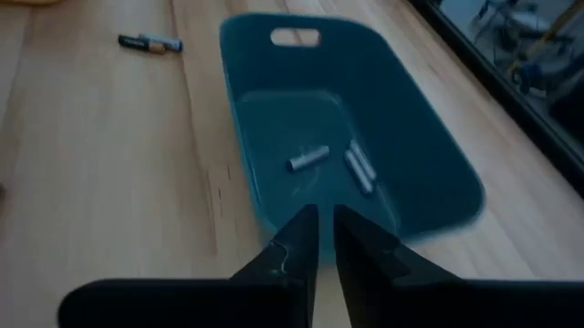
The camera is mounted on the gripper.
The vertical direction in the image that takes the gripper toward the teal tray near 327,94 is up.
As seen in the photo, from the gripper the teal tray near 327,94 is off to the right.
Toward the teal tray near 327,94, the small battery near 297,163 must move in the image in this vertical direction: up.
